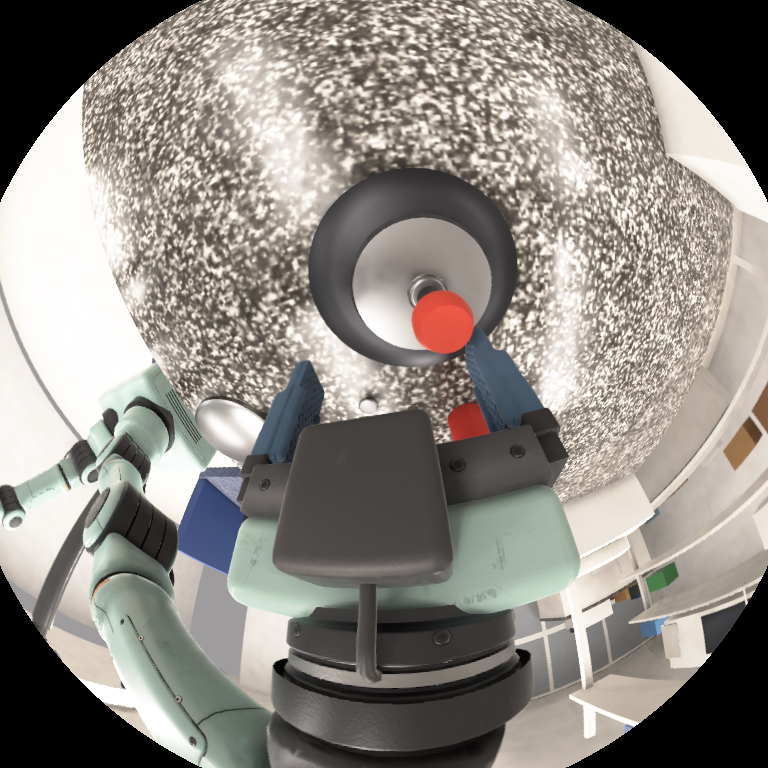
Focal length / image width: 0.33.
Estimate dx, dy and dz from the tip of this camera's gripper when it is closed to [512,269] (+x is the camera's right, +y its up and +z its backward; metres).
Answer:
(0.112, 0.089, -0.036)

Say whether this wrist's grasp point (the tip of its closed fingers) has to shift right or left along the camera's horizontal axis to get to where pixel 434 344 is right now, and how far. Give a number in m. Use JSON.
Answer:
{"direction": "right", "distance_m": 0.022}

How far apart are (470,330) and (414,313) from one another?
29mm

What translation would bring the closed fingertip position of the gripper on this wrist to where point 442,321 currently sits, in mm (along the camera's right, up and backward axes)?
(24, 16, 41)

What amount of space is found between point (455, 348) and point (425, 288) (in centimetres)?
4.9

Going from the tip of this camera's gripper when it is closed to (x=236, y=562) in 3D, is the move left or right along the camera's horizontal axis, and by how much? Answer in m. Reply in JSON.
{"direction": "left", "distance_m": 0.045}

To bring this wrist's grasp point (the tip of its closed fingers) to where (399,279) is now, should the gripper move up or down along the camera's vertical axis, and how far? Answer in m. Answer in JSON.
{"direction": "up", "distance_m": 0.061}

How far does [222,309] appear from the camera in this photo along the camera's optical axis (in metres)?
0.231

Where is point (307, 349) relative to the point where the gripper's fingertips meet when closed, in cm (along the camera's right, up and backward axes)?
(-8.6, 2.4, -10.9)

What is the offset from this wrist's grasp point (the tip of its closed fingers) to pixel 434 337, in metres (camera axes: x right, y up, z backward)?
(0.021, 0.009, 0.036)

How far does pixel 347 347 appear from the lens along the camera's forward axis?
266 millimetres

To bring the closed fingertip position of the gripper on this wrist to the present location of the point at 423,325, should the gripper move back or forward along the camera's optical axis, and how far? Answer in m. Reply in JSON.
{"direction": "back", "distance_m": 0.040}

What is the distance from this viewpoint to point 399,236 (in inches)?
5.99

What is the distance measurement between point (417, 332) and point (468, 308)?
2.8 cm

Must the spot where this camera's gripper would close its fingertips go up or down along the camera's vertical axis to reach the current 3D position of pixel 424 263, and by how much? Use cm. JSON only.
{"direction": "up", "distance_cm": 7.1}

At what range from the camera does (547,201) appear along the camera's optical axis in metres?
0.165

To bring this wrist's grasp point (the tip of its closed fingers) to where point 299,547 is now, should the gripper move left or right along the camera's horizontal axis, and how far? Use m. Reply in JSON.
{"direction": "left", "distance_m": 0.018}

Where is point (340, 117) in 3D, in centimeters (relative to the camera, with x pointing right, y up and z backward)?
(-3.6, 22.0, -12.7)

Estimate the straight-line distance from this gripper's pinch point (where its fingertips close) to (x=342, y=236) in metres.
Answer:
0.109

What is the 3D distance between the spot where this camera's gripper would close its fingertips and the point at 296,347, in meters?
0.147
